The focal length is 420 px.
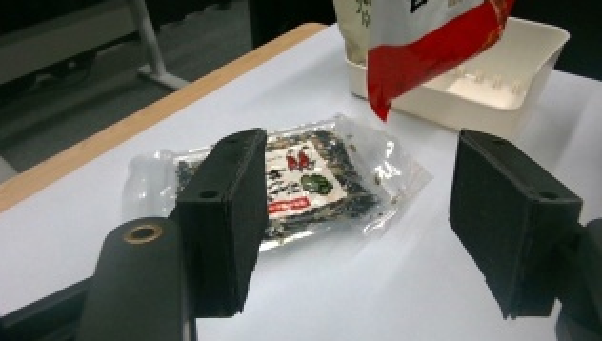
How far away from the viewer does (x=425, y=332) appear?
290mm

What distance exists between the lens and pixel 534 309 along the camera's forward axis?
3.16 inches

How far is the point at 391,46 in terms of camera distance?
0.934ft

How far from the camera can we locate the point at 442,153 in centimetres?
44.5

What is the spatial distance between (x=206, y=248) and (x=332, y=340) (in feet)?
0.790

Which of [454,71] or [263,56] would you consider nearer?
[454,71]

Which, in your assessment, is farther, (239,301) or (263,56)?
(263,56)

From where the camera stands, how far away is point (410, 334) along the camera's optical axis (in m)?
0.290

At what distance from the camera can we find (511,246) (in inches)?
3.16

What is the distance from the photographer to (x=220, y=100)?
22.01 inches

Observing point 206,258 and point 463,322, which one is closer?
point 206,258

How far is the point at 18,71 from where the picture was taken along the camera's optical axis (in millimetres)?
1599

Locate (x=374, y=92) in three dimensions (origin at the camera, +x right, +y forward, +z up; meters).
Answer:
(0.056, 0.310, 0.059)

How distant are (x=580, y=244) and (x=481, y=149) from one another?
0.101 feet

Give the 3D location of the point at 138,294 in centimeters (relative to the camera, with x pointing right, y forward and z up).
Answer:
(-2.4, 6.3, -1.8)

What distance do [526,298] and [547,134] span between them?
45.6cm

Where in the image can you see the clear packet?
[300, 181]
